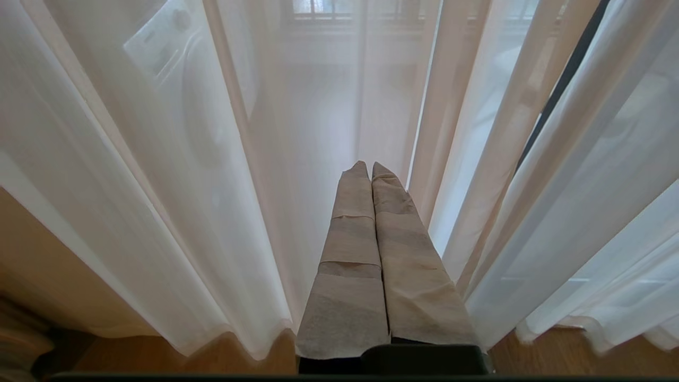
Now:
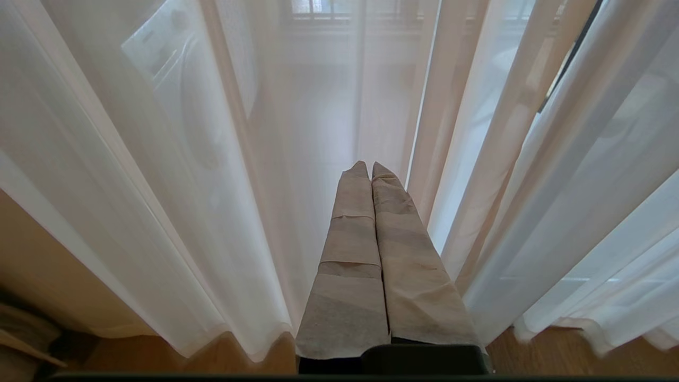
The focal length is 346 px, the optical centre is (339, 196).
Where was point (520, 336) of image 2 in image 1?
[523, 338]
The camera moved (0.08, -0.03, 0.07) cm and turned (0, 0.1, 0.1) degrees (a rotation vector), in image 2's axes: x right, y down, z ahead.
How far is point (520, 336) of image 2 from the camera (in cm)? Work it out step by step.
Match in image 1: (523, 338)
Lens distortion: small
Without the rotation = (523, 338) rotated by (0, -0.1, -0.1) degrees = (522, 338)
Disparity in x = 522 − 520 = 2 px, too small to triangulate
Depth by eye ≈ 115.1 cm
